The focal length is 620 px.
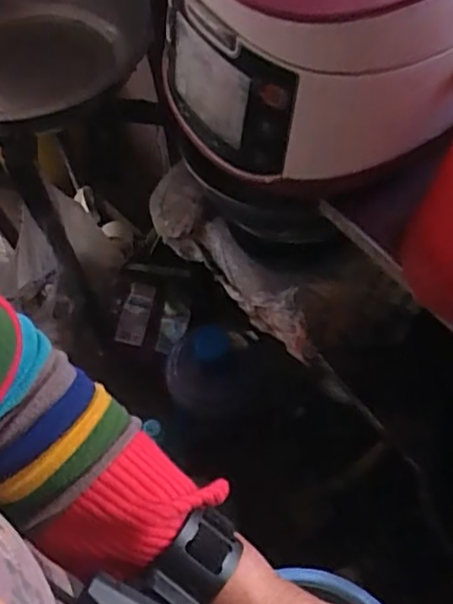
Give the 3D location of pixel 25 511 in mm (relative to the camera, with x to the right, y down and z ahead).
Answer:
(-104, 108, 311)

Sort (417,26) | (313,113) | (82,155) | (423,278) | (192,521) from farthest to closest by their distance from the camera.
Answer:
(82,155) > (423,278) > (313,113) > (417,26) > (192,521)

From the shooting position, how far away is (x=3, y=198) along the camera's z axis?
1510 millimetres

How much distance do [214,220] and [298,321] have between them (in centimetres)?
20.7

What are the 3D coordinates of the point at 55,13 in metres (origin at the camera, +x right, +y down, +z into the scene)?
(-0.270, -0.453, 0.997)

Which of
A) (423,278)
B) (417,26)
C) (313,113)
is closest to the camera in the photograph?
(417,26)

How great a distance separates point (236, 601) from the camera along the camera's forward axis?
31.4 cm

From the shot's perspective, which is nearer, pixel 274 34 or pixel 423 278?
pixel 274 34

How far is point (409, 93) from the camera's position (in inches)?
20.26

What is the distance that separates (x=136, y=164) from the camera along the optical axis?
1.42 m

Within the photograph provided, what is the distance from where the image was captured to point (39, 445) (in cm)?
30.6

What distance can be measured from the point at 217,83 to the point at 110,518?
379 mm

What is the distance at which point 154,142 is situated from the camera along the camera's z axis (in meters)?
1.36

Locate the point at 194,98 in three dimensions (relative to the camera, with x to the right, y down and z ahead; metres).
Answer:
(-0.030, -0.187, 0.583)

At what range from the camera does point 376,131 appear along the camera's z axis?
0.54 meters

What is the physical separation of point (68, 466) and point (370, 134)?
1.255 ft

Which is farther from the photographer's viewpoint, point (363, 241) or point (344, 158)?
point (363, 241)

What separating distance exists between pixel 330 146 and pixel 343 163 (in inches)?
0.97

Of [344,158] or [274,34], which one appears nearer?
[274,34]

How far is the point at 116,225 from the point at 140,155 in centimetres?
20.5

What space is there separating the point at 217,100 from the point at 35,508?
15.18 inches

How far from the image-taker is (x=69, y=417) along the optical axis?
0.31 meters

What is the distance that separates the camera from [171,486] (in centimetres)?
32.5
